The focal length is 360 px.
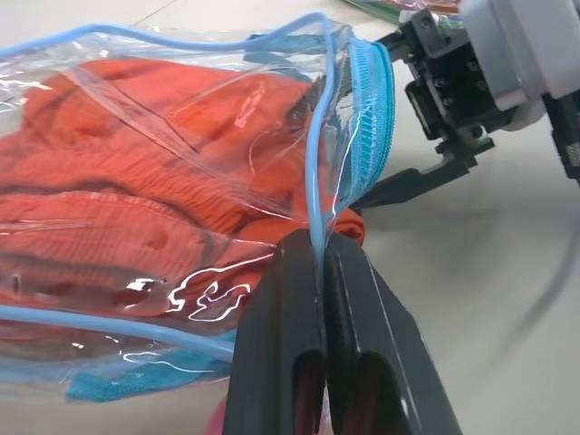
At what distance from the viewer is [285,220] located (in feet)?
0.38

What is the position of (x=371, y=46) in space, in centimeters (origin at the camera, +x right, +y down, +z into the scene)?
(2.9, -6.2, 12.8)

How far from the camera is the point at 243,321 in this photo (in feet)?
0.22

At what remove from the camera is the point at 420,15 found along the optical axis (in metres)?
0.16

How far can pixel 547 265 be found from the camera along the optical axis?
0.661ft

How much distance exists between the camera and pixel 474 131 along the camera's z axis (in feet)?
0.55

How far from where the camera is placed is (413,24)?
16.1 centimetres

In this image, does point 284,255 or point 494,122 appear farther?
point 494,122

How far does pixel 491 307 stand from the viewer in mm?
185

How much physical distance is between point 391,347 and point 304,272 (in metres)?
0.02

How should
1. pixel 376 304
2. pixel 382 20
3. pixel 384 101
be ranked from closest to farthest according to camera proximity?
pixel 376 304 < pixel 384 101 < pixel 382 20

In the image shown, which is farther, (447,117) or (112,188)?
(447,117)

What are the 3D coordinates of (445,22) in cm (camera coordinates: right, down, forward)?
(6.9, -8.7, 15.6)

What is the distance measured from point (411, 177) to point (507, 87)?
68 millimetres

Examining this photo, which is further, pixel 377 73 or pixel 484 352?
pixel 484 352

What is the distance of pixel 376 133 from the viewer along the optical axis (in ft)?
0.36

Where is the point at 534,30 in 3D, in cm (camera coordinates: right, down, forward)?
(7.9, -6.2, 11.5)

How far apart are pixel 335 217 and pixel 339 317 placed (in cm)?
3.3

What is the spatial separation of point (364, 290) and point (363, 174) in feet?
0.15

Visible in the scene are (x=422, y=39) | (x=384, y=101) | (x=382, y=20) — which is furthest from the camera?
(x=382, y=20)

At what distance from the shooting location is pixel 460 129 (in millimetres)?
167

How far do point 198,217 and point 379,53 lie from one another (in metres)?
0.09

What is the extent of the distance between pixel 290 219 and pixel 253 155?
1.37 inches
